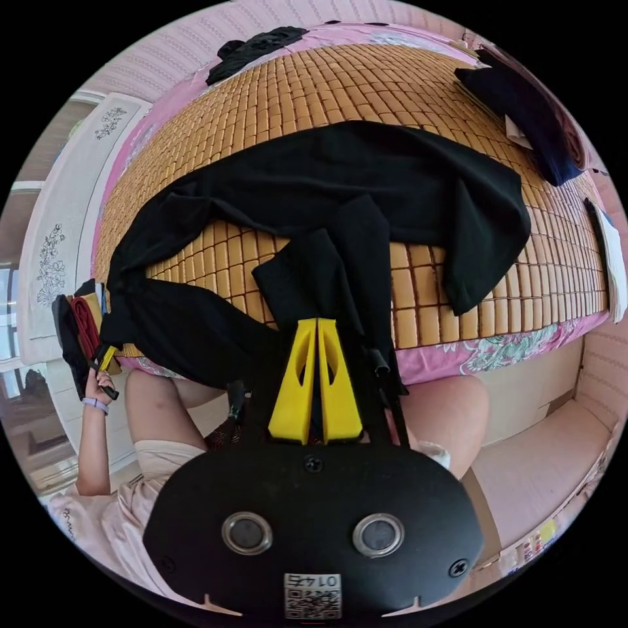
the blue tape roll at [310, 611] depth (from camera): not in frame
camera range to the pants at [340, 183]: 17 cm
